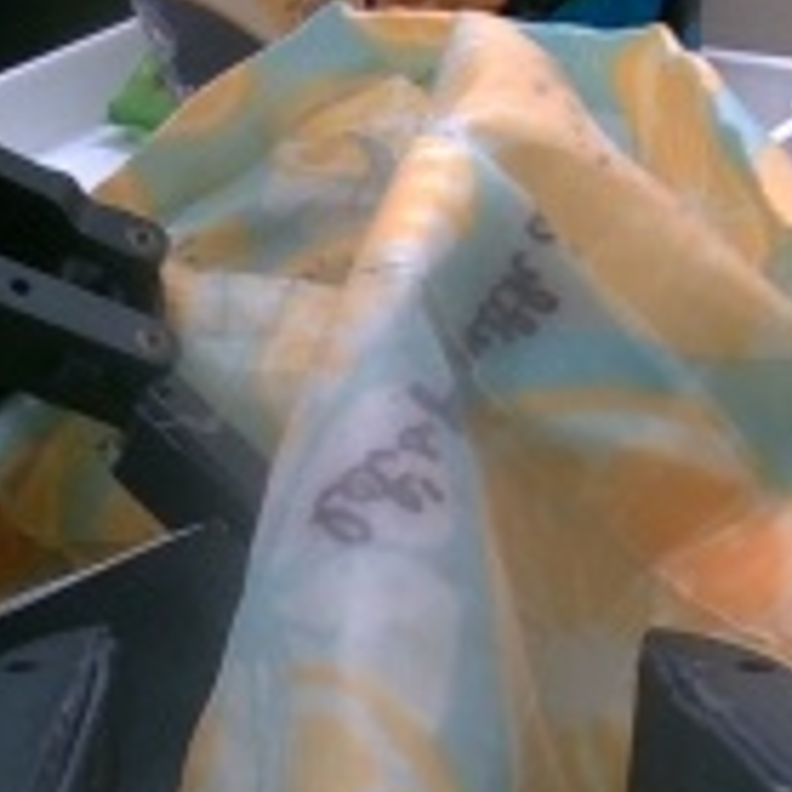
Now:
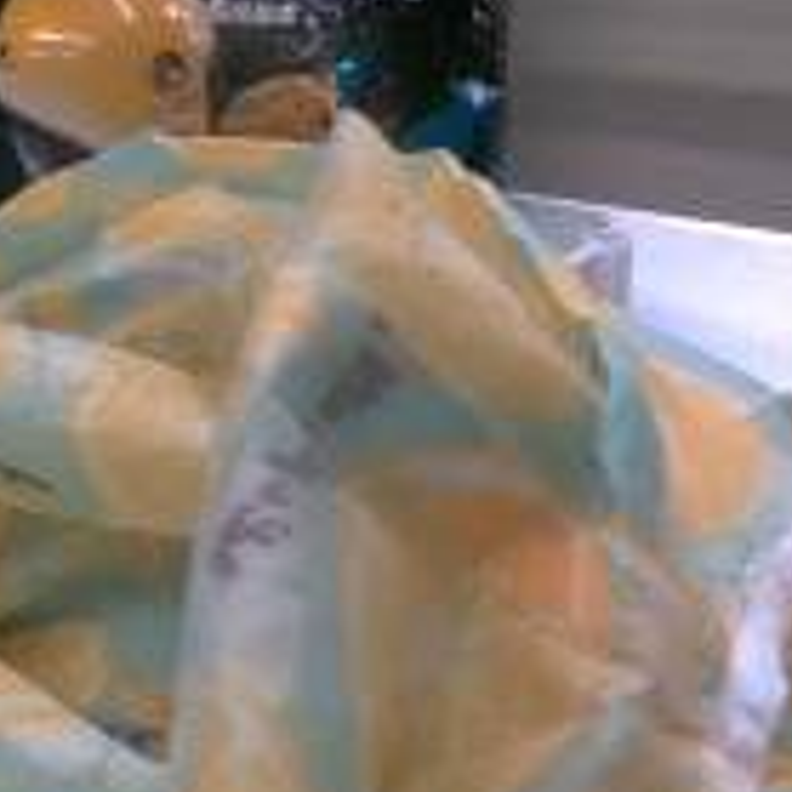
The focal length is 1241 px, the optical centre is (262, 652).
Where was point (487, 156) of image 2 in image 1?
[683, 5]
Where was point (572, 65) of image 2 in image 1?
out of view
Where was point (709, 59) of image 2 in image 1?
out of view
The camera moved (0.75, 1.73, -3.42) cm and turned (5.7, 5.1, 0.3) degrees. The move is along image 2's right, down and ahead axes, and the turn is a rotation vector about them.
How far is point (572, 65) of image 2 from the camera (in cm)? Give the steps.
In image 1: out of view, so can't triangulate
Depth ~ 155.2 cm
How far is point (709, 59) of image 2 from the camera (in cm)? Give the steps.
In image 1: out of view, so can't triangulate
Depth ~ 144.0 cm
